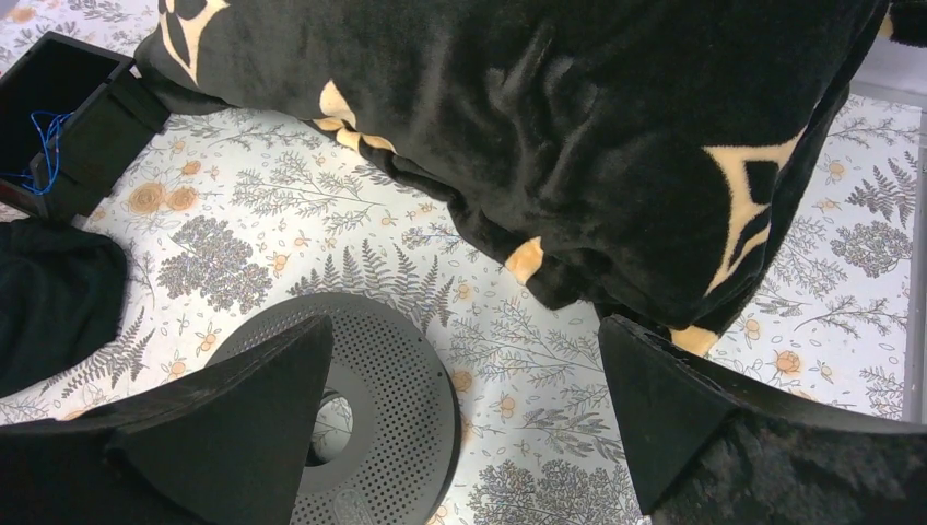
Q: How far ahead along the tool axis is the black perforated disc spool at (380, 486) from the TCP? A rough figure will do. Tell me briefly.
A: Around 8 millimetres to go.
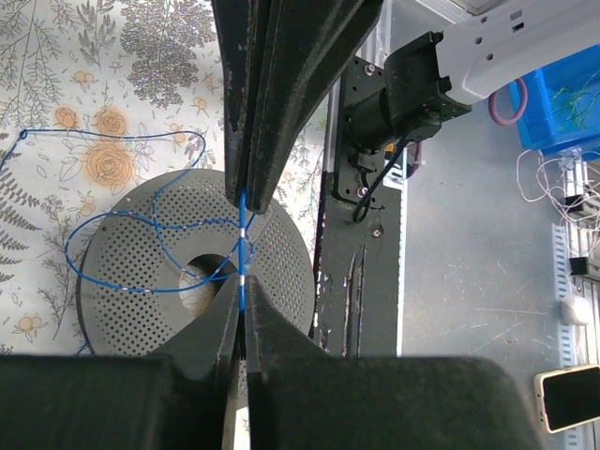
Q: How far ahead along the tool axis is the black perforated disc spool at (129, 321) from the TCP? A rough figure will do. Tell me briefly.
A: Around 57 millimetres to go.
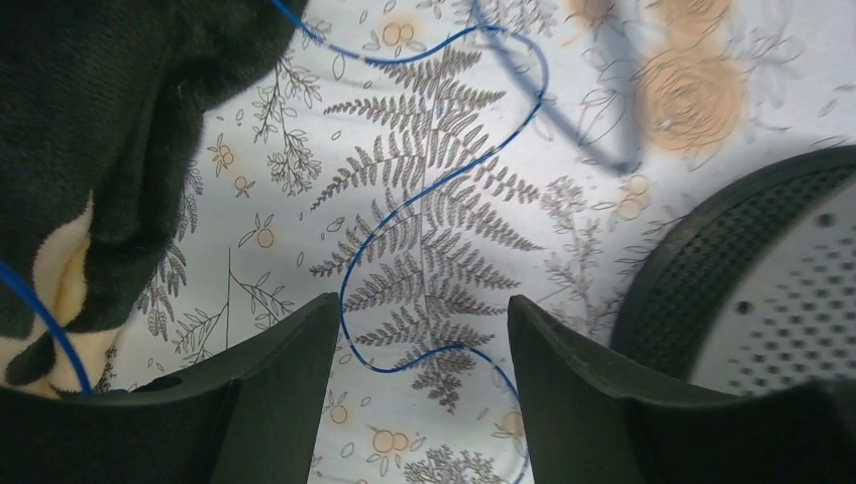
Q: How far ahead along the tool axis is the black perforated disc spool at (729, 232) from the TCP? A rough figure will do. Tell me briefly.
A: Around 11 millimetres to go.
